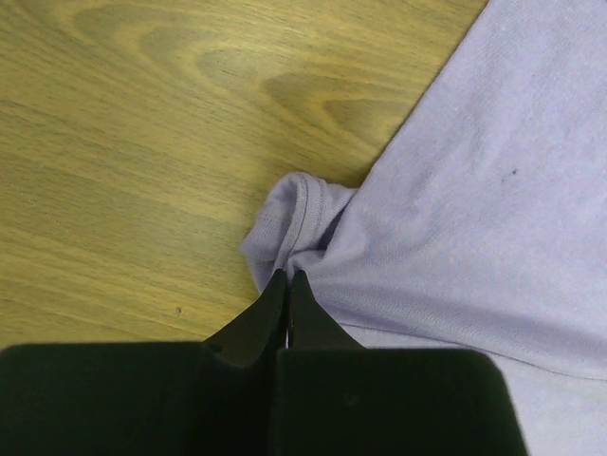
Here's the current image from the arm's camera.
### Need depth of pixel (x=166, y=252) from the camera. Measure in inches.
around 6.3 in

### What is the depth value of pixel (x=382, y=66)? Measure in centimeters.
around 13.8 cm

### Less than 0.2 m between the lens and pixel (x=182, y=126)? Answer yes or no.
yes

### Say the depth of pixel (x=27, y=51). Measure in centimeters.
around 13.4 cm

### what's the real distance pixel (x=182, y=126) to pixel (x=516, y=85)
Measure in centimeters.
around 12.9 cm

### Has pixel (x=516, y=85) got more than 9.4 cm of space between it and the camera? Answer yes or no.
yes

